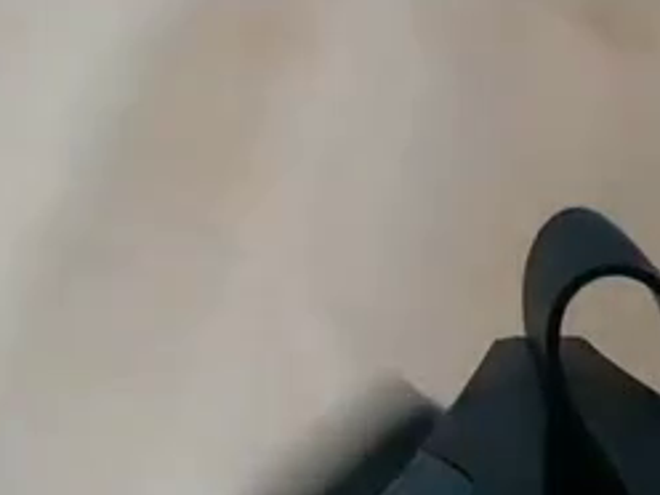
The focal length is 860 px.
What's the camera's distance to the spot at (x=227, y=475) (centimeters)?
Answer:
About 21.2 cm.
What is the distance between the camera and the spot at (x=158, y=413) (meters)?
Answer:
Depth: 0.217 m.
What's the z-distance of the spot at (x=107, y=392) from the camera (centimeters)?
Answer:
Close to 21.8 cm.
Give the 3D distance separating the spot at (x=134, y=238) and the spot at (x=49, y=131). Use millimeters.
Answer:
That's roughly 38 mm.
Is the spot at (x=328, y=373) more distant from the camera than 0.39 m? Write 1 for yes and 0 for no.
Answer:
0
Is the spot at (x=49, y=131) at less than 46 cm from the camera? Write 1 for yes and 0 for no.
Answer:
1
